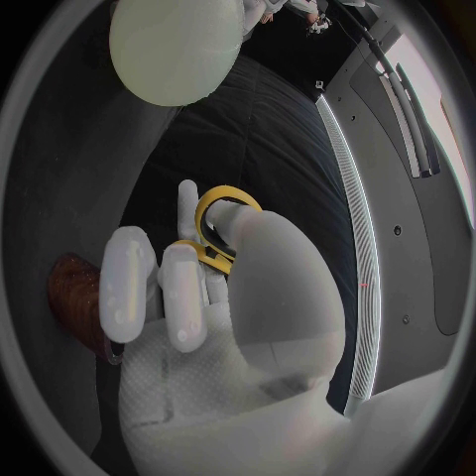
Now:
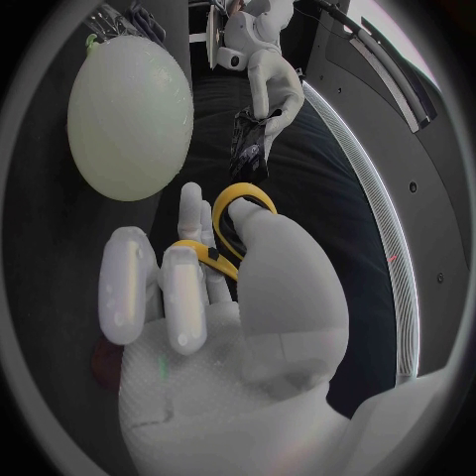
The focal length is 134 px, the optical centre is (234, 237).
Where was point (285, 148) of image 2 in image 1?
[288, 146]
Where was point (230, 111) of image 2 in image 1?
[244, 90]
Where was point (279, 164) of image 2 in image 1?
[279, 157]
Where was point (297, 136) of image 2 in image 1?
[302, 141]
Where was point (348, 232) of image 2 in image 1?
[329, 245]
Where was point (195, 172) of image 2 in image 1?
[198, 132]
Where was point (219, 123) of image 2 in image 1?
[232, 97]
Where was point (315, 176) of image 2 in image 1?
[310, 183]
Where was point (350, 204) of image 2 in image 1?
[335, 222]
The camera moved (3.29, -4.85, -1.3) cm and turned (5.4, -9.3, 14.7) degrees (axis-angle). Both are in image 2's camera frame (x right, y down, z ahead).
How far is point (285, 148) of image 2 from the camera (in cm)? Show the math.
Match in image 1: (288, 146)
Lens distortion: too large to triangulate
Estimated depth ≈ 99.9 cm
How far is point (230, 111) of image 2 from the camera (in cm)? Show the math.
Match in image 1: (244, 90)
Lens distortion: too large to triangulate
Estimated depth ≈ 114.0 cm
